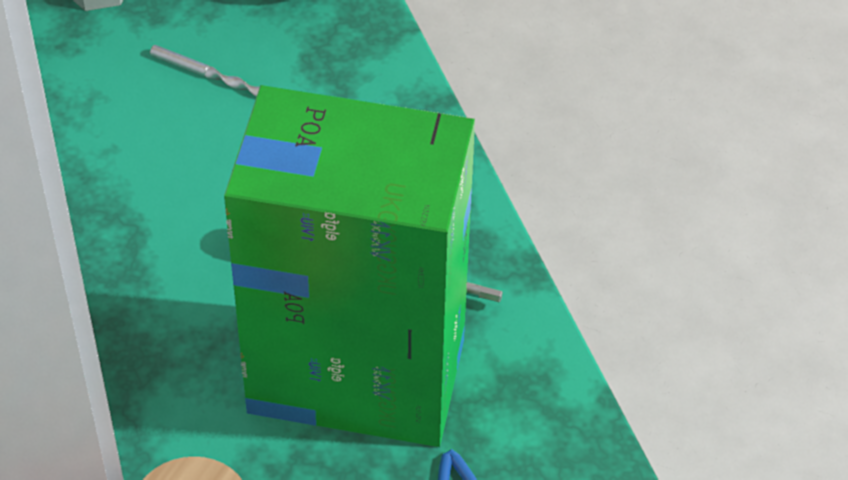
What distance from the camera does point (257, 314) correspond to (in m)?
0.846

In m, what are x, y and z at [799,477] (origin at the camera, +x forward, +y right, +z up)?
(1.968, 0.365, -0.231)

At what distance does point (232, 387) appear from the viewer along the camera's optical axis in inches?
36.22

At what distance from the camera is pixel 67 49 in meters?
1.044

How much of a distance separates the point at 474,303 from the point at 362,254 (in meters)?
0.161

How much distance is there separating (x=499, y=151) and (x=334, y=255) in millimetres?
1419

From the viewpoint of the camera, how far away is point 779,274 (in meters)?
2.116

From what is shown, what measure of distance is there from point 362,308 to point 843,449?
125.2cm

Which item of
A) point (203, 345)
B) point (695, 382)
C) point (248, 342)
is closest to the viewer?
point (248, 342)

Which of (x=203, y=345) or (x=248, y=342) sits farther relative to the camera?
(x=203, y=345)

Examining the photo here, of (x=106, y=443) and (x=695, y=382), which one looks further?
(x=695, y=382)

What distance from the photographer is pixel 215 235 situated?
0.972 metres

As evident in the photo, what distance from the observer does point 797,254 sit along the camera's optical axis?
213.3cm

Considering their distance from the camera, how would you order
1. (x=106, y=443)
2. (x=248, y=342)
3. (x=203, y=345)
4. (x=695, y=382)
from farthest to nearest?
(x=695, y=382)
(x=203, y=345)
(x=248, y=342)
(x=106, y=443)

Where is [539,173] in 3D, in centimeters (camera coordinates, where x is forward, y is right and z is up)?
(219.5, 12.5, 7.2)

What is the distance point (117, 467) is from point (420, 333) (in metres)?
0.134

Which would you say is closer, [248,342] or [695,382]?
[248,342]

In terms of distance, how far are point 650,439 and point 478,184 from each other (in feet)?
3.417

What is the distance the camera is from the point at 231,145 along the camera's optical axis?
1007 mm

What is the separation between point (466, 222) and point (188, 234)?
0.180 m

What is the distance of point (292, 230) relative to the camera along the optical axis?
79.5cm

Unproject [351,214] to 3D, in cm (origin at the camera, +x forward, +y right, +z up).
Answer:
(78.0, -2.8, 1.0)

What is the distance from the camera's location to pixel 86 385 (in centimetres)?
75.3
